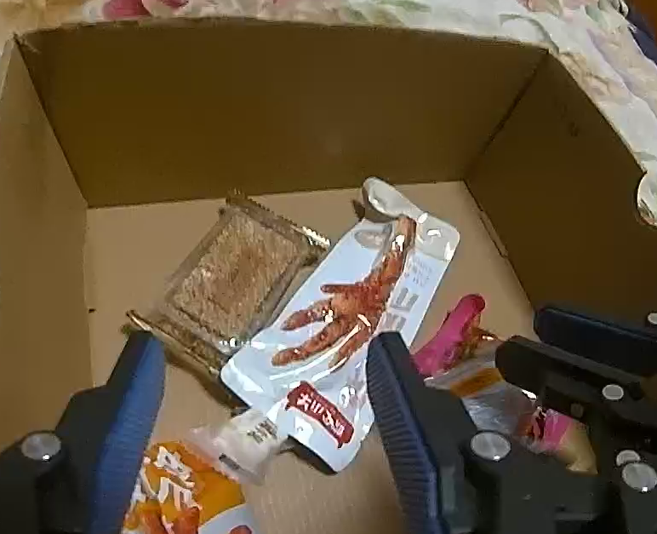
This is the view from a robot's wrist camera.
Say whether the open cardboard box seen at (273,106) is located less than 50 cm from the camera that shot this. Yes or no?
yes

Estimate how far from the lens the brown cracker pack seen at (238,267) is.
~27 cm

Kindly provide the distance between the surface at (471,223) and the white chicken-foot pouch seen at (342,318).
~14 cm

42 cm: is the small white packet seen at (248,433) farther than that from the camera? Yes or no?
no

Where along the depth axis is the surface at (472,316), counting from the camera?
~30 cm

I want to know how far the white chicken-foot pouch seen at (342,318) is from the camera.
~27 cm

